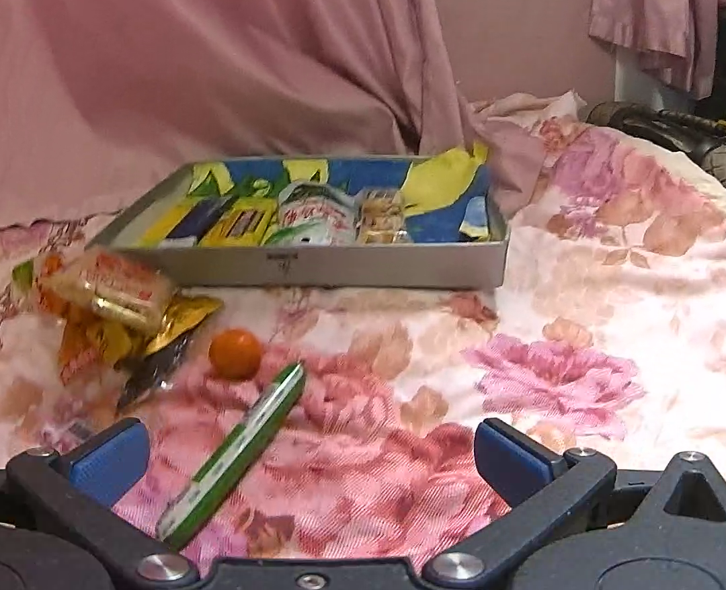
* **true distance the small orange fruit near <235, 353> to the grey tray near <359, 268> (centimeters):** 11.5
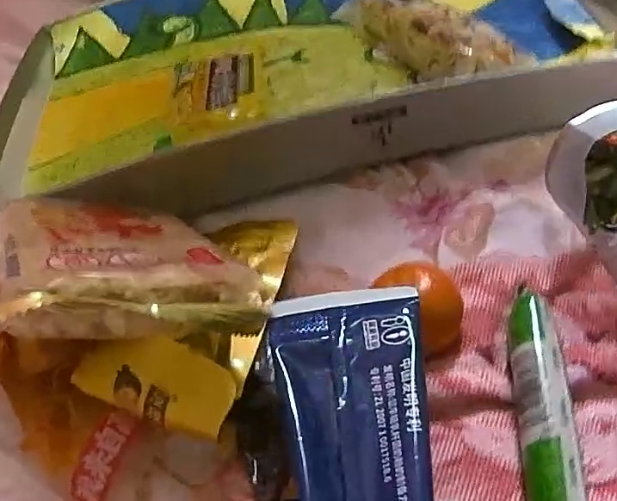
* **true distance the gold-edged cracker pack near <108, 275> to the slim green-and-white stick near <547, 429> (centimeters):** 13.9
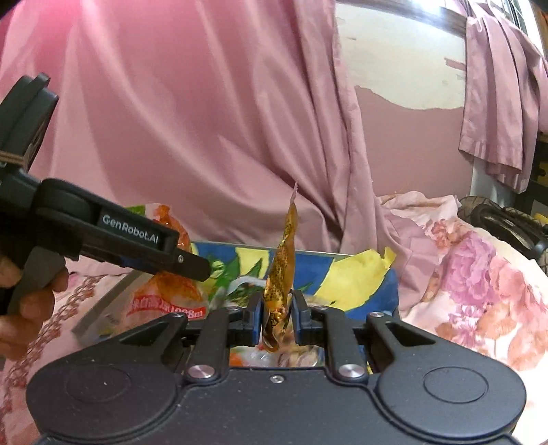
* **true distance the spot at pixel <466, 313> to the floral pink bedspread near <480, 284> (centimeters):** 4.8
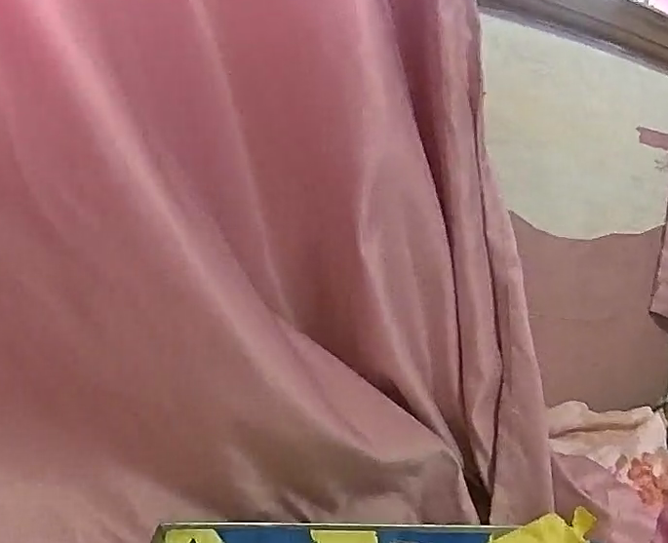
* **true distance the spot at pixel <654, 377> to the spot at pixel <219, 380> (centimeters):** 64.4
